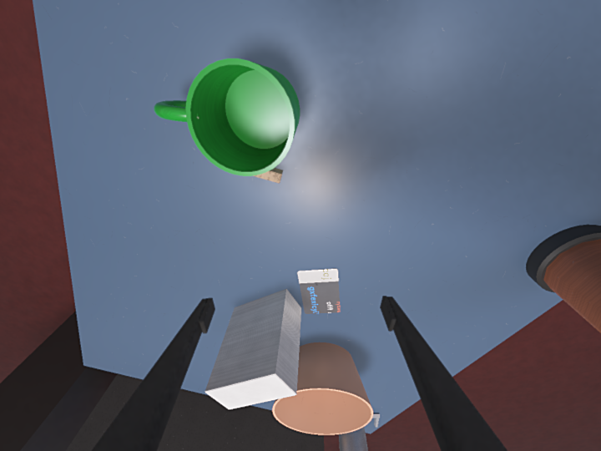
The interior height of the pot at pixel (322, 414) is 7 cm.
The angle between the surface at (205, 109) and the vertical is 0 deg.
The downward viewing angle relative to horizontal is 59 deg.
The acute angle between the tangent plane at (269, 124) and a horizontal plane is 0 deg.
